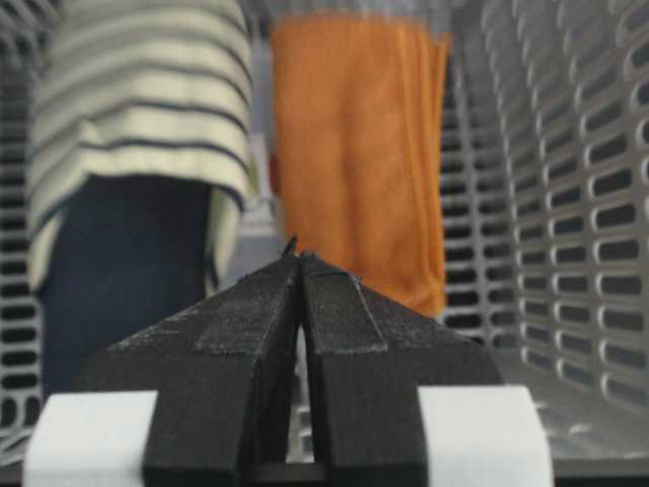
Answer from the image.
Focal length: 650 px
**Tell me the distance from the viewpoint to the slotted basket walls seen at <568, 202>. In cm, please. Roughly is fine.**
approx. 32 centimetres

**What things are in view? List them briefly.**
orange cloth, striped and dark fabric item, grey basket, black gripper fingers

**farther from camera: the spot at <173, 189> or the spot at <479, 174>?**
the spot at <479, 174>

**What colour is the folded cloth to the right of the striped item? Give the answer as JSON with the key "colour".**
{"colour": "orange"}

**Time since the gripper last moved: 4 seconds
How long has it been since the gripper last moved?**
4 seconds

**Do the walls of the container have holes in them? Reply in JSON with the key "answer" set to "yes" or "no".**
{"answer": "yes"}

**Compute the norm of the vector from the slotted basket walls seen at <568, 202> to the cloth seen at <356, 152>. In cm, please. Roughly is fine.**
approx. 11 centimetres

